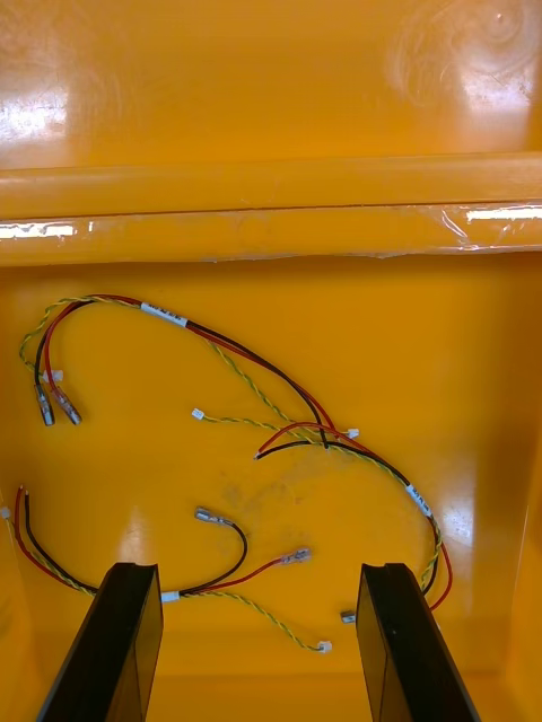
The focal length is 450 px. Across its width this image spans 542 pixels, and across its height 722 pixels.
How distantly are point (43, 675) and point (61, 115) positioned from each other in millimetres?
332

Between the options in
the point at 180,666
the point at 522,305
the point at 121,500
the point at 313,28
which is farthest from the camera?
the point at 180,666

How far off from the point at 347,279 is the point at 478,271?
6.4 centimetres

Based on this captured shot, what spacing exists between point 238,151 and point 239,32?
0.154 ft

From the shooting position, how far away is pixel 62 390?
231 mm

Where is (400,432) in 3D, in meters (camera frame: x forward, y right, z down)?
(0.239, 0.075, 0.039)

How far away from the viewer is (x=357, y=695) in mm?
278

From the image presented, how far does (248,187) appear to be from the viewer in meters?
0.145

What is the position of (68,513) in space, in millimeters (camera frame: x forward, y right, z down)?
(253, -110, 88)

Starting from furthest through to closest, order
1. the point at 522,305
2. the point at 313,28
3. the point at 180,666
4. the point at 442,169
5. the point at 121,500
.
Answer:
the point at 180,666
the point at 121,500
the point at 522,305
the point at 313,28
the point at 442,169

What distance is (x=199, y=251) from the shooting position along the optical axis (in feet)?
0.494

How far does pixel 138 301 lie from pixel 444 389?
6.41 inches

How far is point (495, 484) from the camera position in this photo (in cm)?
24.8

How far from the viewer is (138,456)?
0.243 meters

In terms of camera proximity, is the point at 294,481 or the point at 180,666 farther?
the point at 180,666

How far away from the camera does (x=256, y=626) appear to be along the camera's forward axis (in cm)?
27.5

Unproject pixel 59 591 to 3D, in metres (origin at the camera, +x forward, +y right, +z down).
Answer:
(0.269, -0.123, 0.141)

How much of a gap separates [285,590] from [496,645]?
0.143 meters

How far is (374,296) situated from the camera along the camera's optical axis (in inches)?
8.61

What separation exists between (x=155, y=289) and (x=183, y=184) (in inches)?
3.18

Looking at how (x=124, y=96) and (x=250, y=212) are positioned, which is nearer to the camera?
(x=250, y=212)

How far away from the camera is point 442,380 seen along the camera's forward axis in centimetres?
23.1
